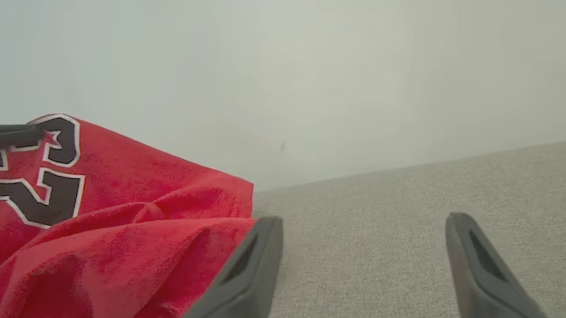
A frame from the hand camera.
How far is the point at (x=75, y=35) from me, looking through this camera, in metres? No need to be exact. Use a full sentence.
The point at (x=75, y=35) sits 0.63m from the camera.
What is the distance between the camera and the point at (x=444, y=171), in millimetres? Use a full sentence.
From the lens, the point at (x=444, y=171) is about 406mm away.
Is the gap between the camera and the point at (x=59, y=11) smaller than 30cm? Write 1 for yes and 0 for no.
0
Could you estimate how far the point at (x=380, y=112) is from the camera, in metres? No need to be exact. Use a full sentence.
The point at (x=380, y=112) sits 0.57m from the camera.
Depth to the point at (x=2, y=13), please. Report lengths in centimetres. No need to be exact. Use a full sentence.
From the lens, the point at (x=2, y=13) is about 64cm away.
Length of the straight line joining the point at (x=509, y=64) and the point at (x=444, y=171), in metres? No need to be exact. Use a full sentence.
The point at (x=444, y=171) lies at a distance from the point at (x=509, y=64) of about 0.22m.
